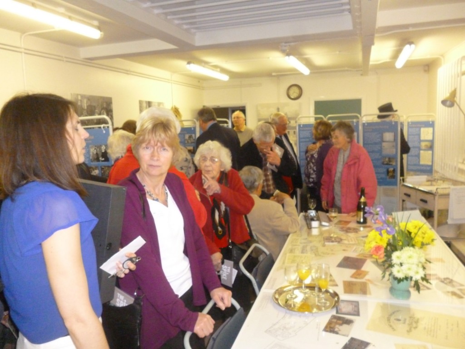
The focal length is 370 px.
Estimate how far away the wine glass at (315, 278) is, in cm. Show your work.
Edges: (315, 263), (315, 296)
Actual size ≈ 16.5 cm
Size in pixels = 296 − 263 = 33 px
Depth = focal length × actual size ÷ size in pixels = 370 × 16.5 ÷ 33 = 185.0 cm
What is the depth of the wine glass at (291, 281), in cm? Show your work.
Edges: (290, 264), (292, 306)
Actual size ≈ 21.8 cm
Size in pixels = √((292 − 290)² + (306 − 264)²) = 42 px
Depth = focal length × actual size ÷ size in pixels = 370 × 21.8 ÷ 42 = 192.0 cm
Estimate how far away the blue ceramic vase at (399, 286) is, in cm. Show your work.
Edges: (391, 275), (408, 299)
Actual size ≈ 14.4 cm
Size in pixels = √((408 − 391)² + (299 − 275)²) = 29 px
Depth = focal length × actual size ÷ size in pixels = 370 × 14.4 ÷ 29 = 183.7 cm
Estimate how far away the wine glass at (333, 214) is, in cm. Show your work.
Edges: (333, 207), (333, 220)
Actual size ≈ 12.1 cm
Size in pixels = 220 − 207 = 13 px
Depth = focal length × actual size ÷ size in pixels = 370 × 12.1 ÷ 13 = 344.4 cm
